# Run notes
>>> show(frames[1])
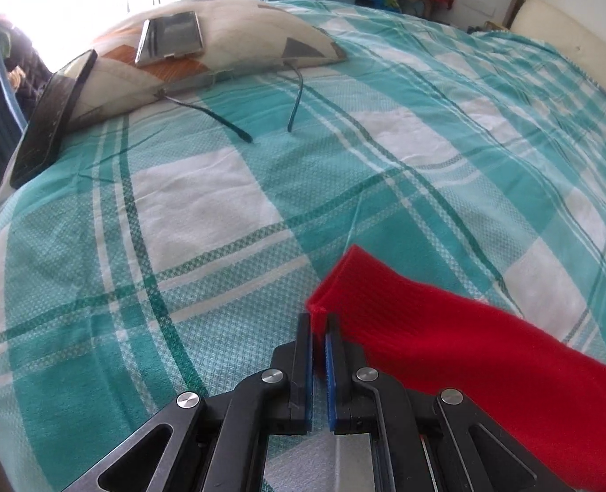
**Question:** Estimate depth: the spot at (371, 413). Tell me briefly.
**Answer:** 6.0 cm.

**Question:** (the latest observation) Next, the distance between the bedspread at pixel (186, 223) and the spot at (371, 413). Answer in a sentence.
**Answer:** I'd say 12.5 cm.

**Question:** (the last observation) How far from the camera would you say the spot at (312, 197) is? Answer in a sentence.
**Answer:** The depth is 15.8 cm.

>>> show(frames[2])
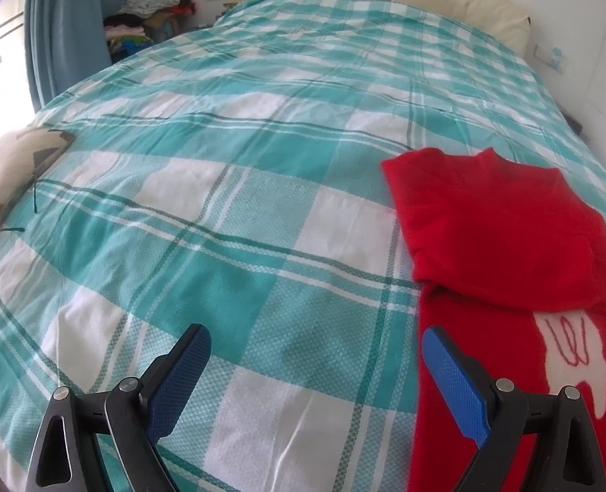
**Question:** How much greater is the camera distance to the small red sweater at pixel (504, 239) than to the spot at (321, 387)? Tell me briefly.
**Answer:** 5.9 cm, approximately.

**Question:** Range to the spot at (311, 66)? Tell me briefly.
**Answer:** 50.6 cm.

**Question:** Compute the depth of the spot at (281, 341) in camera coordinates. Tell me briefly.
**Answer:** Roughly 16.1 cm.

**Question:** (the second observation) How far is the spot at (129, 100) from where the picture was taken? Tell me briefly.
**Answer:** 40.4 cm from the camera.

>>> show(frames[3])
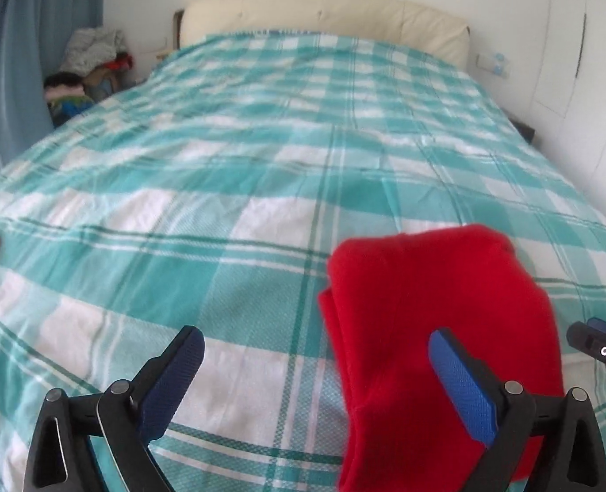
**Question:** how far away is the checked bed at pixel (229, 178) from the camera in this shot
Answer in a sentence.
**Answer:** It's about 34.1 cm away.

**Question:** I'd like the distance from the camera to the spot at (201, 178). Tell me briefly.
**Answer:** 33.9 cm from the camera.

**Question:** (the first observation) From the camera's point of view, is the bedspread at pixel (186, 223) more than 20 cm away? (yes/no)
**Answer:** No.

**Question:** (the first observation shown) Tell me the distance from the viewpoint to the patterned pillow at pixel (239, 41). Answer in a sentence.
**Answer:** I'd say 24.0 cm.

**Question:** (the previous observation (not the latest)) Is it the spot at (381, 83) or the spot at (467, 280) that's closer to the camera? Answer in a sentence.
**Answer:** Pretty sure it's the spot at (467, 280).

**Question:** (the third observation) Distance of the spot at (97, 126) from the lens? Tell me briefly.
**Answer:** 59.2 cm from the camera.

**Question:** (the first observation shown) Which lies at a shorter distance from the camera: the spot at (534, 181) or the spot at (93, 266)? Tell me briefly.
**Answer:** The spot at (93, 266), by the look of it.

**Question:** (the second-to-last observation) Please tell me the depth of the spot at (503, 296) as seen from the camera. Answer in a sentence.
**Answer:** The spot at (503, 296) sits about 17.1 cm away.

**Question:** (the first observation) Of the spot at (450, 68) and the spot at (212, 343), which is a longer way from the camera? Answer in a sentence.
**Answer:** The spot at (450, 68) is deeper.

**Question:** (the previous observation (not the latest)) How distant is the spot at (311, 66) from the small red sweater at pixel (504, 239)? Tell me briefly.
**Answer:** About 52.1 cm, straight-line.

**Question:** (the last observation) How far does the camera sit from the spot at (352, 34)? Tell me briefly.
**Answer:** Somewhere near 105.1 cm.

